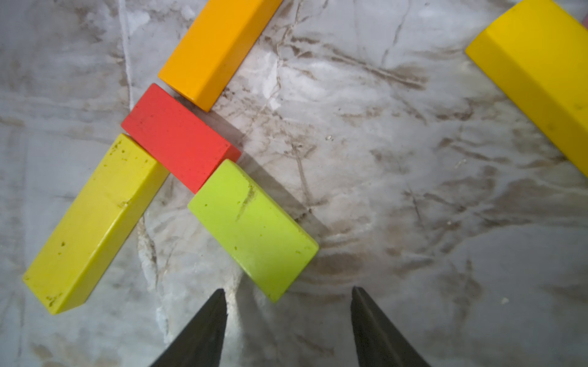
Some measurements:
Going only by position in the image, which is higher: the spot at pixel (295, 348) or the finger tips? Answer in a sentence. The finger tips are higher in the image.
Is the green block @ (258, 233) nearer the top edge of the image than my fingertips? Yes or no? Yes.
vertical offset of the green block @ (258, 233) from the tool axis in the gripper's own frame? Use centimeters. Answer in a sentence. The up/down move of the end effector in its own frame that lines it up with the green block @ (258, 233) is 2.6 centimeters up.
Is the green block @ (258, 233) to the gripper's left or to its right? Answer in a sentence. To grasp the green block @ (258, 233), the jaws have to slide left.
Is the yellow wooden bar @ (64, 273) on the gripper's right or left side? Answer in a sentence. In the photo, the yellow wooden bar @ (64, 273) is found to the left of the gripper.
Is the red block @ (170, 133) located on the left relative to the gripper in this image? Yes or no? yes
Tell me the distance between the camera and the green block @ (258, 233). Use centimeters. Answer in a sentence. Looking through the camera, the green block @ (258, 233) is about 9.4 centimeters away.
